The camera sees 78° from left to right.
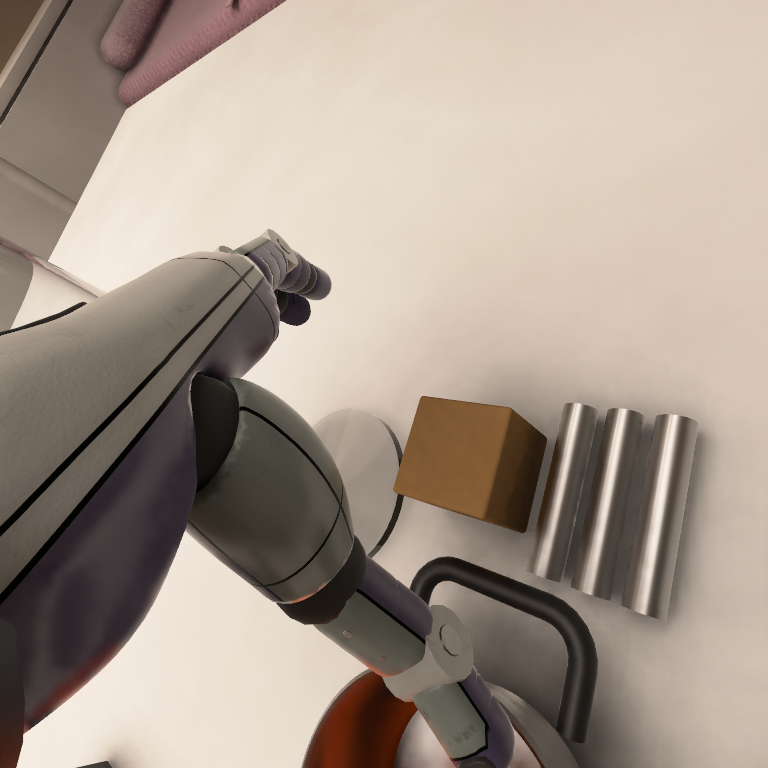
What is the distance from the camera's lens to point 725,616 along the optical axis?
0.180m

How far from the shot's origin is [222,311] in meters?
0.098

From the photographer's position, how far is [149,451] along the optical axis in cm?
6.3

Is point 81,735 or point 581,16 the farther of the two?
point 81,735

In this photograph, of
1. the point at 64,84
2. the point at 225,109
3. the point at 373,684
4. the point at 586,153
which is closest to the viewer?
the point at 373,684

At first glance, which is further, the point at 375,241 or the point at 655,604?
the point at 375,241

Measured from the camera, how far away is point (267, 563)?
89mm

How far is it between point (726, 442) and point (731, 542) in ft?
0.133

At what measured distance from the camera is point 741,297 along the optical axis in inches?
8.50

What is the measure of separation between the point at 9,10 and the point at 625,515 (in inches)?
140.49

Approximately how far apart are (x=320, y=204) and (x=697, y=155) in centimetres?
31.0

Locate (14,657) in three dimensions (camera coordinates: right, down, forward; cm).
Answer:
(-3.7, 2.7, 4.8)

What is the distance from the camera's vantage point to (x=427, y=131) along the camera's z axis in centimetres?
39.9

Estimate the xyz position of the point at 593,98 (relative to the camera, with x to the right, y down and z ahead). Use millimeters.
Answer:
(135, -185, 307)

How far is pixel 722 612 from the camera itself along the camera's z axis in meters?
0.181

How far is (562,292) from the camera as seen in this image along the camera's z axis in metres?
0.270

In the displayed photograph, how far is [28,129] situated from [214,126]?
162.1 cm

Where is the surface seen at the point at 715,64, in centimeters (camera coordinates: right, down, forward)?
(18.5, -17.8, 26.5)

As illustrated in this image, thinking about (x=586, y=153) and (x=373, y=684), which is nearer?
(x=373, y=684)

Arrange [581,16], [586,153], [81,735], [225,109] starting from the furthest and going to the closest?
1. [225,109]
2. [81,735]
3. [581,16]
4. [586,153]

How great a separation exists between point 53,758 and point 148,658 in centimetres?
13.4

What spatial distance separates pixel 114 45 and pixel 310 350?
2.216 meters

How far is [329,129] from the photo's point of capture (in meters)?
0.500
